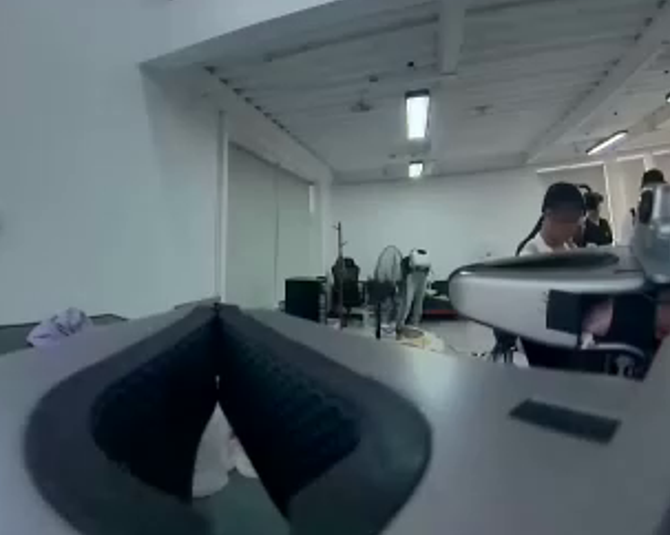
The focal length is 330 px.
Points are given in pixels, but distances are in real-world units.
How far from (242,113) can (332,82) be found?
39.31 inches

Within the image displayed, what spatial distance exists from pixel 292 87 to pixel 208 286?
1993mm

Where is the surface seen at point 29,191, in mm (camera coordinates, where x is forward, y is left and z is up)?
(1073, 1355, 251)

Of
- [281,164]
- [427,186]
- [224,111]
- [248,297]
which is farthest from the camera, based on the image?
[427,186]

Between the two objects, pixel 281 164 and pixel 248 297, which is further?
pixel 281 164

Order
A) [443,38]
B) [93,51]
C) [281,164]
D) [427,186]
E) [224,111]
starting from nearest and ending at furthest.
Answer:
[93,51] → [443,38] → [224,111] → [281,164] → [427,186]

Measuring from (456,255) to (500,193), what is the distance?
135.8 cm

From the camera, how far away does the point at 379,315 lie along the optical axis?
10.978ft

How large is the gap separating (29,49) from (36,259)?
1.064 metres

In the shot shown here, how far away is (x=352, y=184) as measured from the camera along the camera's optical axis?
21.689 ft

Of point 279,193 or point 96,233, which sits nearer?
point 96,233

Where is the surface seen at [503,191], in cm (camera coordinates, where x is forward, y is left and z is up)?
(621.2, -310.6, 119.5)

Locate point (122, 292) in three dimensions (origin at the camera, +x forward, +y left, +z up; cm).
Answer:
(176.6, 121.2, -22.6)

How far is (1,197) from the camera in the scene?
3.078ft

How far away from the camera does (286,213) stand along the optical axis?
16.475 ft

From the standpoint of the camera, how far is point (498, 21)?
196.3 centimetres

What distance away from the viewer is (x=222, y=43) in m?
1.574

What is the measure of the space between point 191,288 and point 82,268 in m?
1.057

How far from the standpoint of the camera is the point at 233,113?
114.22 inches

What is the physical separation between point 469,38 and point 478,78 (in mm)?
755

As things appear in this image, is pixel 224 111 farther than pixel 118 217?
Yes

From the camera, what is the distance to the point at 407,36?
2089 mm

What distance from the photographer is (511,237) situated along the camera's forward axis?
6274 millimetres
